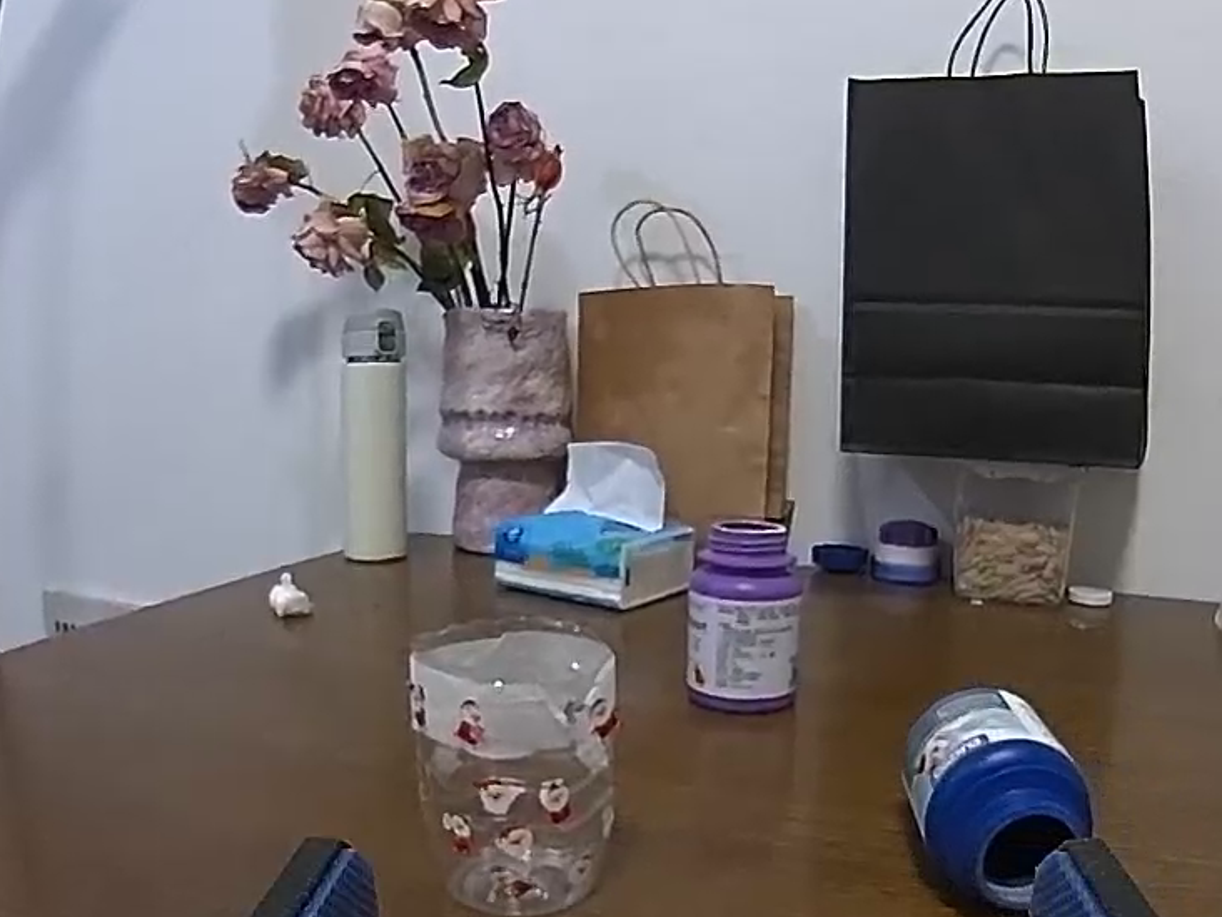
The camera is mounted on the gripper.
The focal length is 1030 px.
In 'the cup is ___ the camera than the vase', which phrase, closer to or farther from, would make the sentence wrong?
Farther from

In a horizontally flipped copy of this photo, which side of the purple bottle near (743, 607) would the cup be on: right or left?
Right

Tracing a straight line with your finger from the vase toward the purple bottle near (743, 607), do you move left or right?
Right

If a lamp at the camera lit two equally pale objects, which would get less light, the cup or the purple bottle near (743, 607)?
The purple bottle

